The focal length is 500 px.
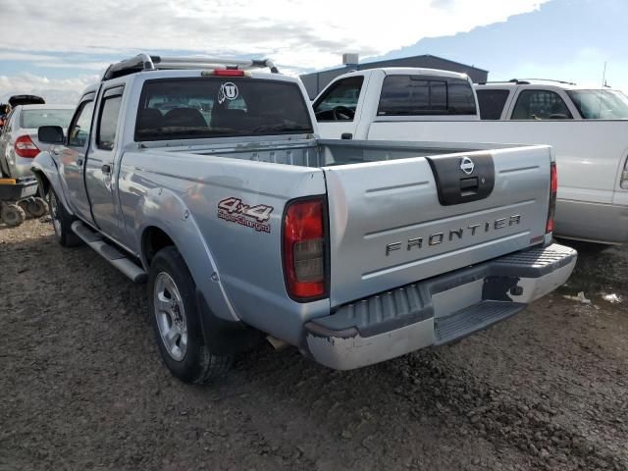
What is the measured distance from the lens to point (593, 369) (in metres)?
3.26

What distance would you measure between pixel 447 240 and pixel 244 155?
79.3 inches

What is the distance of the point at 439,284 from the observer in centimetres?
252

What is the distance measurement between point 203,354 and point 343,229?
1308 mm

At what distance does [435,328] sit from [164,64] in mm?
3185

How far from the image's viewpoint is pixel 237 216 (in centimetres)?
230

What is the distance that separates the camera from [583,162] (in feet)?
13.8

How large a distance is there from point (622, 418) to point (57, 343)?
12.2 feet

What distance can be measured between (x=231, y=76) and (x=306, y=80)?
26251mm

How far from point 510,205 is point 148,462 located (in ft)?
7.70

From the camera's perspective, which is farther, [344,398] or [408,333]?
[344,398]

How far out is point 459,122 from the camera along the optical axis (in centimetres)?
527

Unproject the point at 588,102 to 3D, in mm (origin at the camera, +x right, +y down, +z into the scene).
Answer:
(3853, -1868, 6996)

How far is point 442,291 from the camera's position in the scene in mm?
2535

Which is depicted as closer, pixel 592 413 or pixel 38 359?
pixel 592 413

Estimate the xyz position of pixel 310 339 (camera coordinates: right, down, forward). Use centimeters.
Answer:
(-1, 44, 211)

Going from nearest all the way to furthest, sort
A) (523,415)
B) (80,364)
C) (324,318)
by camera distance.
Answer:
(324,318) < (523,415) < (80,364)

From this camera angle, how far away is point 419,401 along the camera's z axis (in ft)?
9.52

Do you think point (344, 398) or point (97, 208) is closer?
point (344, 398)

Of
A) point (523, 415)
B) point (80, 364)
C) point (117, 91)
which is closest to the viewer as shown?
point (523, 415)

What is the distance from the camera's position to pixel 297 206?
2.04 metres

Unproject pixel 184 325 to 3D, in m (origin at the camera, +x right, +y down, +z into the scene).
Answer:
(-0.78, 0.54, 3.00)

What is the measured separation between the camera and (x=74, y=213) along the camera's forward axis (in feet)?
18.2
